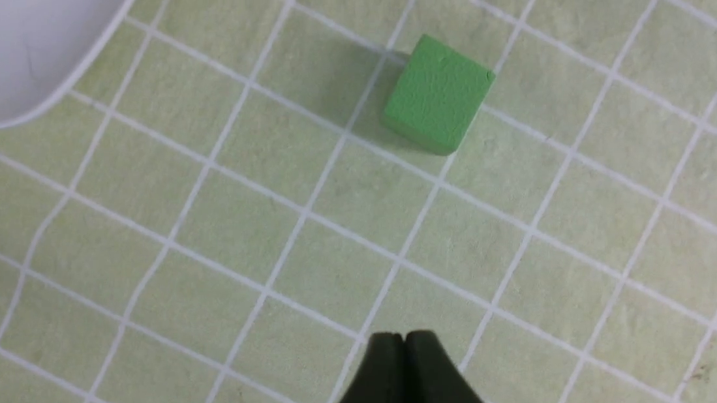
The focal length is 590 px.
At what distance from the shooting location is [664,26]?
0.903 ft

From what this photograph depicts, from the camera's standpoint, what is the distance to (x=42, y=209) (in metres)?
0.273

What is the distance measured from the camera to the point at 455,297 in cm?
27.3

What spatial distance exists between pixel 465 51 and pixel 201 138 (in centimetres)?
12.8

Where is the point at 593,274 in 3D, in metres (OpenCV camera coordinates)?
(0.110, 0.034, 0.273)

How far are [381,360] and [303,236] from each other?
177 millimetres

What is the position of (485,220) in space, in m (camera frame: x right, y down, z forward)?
(0.059, 0.009, 0.274)

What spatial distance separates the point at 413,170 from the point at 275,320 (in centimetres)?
9.4

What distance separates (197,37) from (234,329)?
0.135 metres

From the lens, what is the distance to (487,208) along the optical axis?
0.274 meters

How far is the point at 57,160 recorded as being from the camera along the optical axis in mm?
274

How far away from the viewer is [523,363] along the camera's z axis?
27.2 centimetres

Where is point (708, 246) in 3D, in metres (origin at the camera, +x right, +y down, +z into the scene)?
(0.164, 0.021, 0.274)

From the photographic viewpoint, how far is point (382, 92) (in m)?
0.276

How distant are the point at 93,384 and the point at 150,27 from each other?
0.164 metres

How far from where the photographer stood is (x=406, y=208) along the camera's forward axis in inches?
10.80

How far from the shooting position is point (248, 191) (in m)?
0.274

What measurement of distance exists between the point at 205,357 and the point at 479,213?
14.3 centimetres
